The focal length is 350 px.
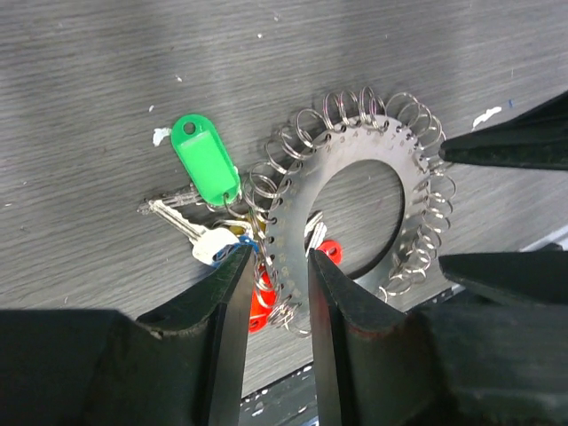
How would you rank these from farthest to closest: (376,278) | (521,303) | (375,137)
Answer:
(376,278)
(375,137)
(521,303)

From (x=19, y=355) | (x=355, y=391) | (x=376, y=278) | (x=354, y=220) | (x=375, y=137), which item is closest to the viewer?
(x=19, y=355)

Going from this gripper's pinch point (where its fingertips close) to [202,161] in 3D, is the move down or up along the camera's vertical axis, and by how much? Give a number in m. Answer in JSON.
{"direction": "up", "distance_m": 0.044}

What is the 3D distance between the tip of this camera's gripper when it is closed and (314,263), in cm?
3.2

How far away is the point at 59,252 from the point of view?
16.2cm

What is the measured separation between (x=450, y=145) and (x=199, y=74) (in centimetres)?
11.6

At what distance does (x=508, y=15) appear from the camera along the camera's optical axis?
0.237m

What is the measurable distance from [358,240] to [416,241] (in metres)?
0.059

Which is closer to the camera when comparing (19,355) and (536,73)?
(19,355)

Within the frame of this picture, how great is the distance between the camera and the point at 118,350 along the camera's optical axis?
3.6 centimetres

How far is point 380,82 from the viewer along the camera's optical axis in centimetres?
20.9

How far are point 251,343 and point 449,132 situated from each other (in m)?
0.203

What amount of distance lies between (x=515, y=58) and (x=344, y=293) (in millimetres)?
262

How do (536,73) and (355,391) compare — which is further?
(536,73)

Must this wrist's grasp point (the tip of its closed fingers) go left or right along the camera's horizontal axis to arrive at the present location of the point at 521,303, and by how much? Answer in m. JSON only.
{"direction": "right", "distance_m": 0.098}

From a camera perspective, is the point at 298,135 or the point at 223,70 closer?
the point at 223,70

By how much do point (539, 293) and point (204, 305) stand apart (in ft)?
0.435

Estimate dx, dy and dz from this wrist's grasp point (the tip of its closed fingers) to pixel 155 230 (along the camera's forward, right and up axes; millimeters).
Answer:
(29, -64, 9)

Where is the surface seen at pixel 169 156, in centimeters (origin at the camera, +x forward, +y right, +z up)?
(17.0, -5.6, 2.8)

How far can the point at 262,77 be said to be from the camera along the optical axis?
176mm

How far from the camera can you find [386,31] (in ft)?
0.653

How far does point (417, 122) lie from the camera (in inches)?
9.16

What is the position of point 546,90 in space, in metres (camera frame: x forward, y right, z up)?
(0.283, 0.216, 0.102)

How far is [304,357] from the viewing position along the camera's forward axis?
0.264 metres

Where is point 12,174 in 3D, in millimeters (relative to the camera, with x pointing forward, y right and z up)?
(144, -113, 17)

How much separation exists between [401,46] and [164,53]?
0.138 meters

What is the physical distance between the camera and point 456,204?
28.2 cm
